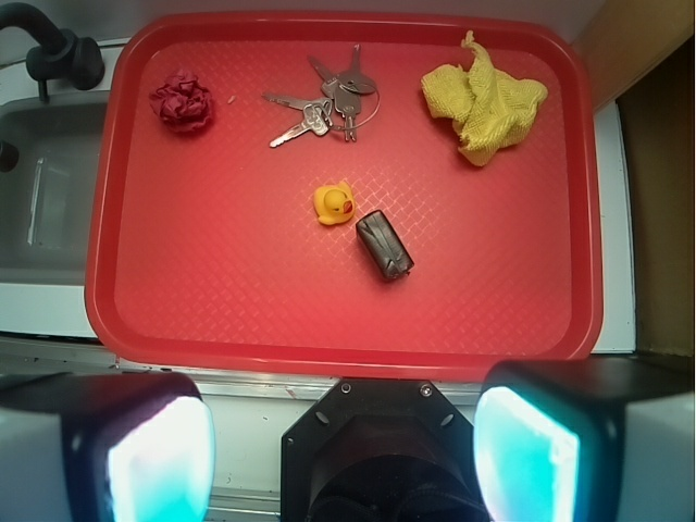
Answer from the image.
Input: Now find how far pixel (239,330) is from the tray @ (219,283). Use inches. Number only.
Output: 1.7
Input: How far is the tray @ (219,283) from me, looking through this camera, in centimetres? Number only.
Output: 29.5
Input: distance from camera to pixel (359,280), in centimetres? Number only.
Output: 29.2
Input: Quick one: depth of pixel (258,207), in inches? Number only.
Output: 11.8
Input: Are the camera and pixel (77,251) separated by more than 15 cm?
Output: Yes
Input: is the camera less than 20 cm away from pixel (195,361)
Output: No
